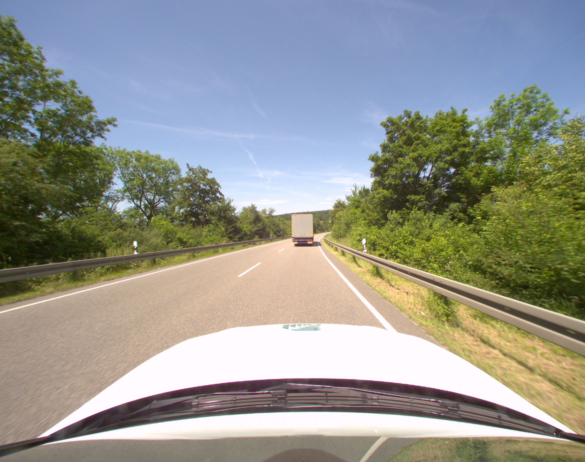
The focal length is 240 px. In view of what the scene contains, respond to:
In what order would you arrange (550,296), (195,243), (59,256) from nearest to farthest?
(550,296)
(59,256)
(195,243)

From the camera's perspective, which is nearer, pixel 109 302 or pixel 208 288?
pixel 109 302

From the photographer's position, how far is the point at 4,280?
19.7 feet

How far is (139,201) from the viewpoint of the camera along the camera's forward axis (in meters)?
36.6

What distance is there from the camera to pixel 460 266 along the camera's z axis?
8.10 metres

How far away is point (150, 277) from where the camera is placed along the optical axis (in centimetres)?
880

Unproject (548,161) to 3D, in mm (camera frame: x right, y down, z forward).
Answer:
(10824, -2870, 9810)

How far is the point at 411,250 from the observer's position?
1232 cm

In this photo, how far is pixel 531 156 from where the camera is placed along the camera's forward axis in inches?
413

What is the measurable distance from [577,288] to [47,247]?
54.2ft

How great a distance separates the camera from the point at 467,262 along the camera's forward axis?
26.5 ft

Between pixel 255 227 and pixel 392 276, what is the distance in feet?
132

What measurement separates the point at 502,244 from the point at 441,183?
10.9 m

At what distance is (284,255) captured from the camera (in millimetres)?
17759

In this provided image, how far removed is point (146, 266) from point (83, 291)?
15.3ft

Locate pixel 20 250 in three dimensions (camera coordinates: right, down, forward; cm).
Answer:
(-1015, 74, 916)

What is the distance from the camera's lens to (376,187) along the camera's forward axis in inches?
715

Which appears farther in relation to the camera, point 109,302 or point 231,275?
point 231,275

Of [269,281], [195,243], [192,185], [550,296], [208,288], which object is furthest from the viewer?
[192,185]

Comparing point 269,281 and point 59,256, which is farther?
point 59,256

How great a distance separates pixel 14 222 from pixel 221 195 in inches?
1076

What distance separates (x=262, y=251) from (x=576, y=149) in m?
19.2

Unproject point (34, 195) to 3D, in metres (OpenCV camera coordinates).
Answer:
(-9.74, -1.33, 9.29)
